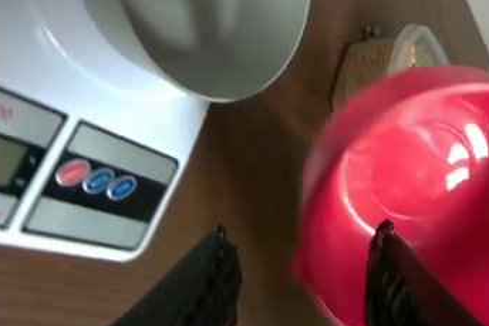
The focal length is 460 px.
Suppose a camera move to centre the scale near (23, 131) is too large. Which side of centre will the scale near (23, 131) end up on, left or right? right
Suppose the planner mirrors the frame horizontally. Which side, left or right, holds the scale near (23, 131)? right
